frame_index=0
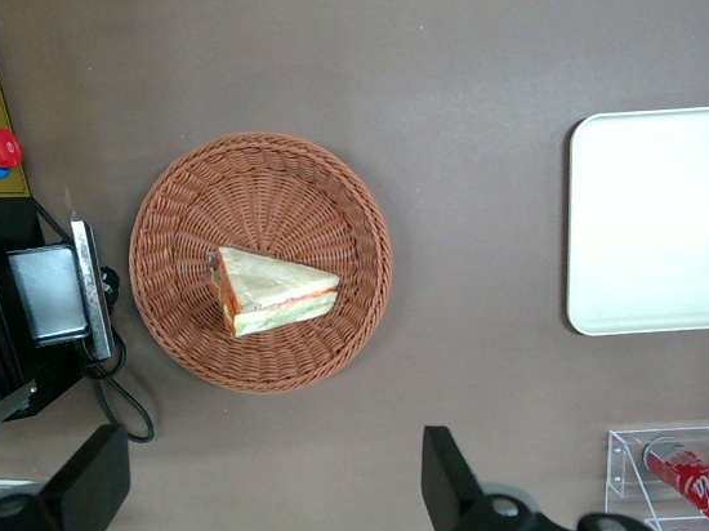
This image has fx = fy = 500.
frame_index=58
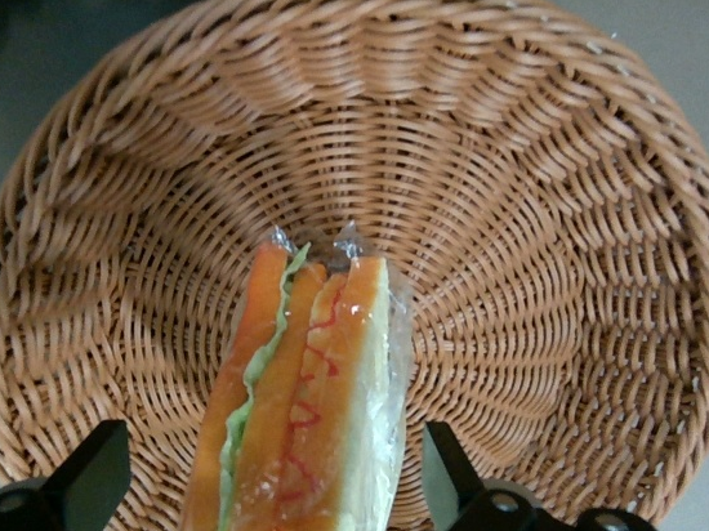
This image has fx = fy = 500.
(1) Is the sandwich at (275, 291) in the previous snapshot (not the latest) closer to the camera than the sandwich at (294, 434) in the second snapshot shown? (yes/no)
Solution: no
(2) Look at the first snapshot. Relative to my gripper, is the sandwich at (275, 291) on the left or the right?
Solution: left
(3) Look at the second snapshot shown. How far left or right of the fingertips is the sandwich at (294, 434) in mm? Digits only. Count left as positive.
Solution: -6
